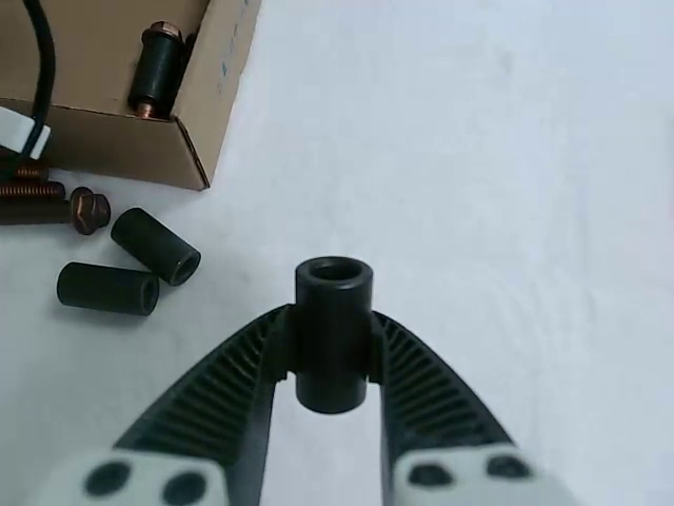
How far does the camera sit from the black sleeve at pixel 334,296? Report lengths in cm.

11.6 cm

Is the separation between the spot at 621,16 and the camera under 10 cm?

no

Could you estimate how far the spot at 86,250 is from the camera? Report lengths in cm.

20.8 cm

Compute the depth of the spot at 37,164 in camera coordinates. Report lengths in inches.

8.5 in

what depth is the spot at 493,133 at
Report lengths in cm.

23.9 cm

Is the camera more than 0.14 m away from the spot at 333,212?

yes

